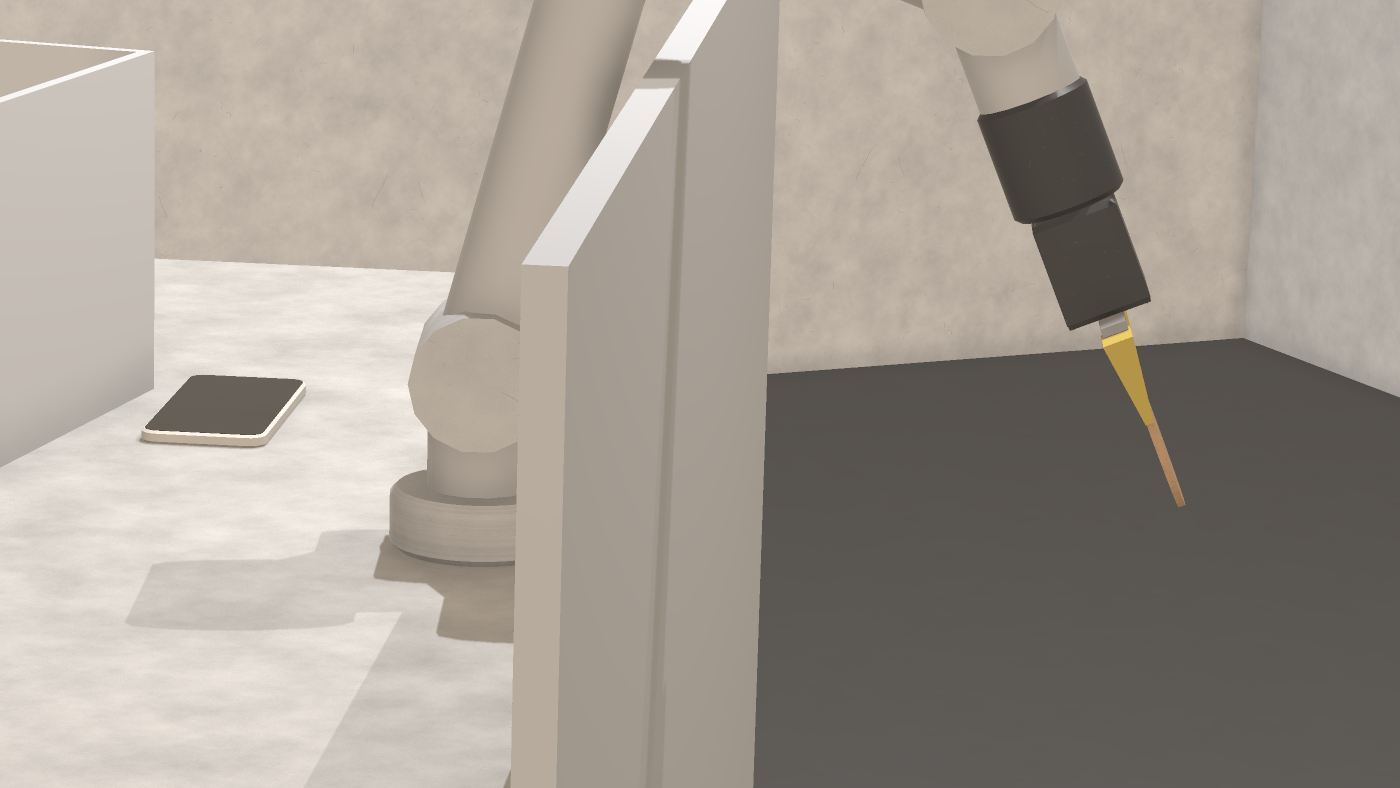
the phone seen at (224, 411) observed depth (feet) = 9.0
pixel (541, 15) observed depth (feet) = 7.9
pixel (514, 24) observed depth (feet) = 20.6
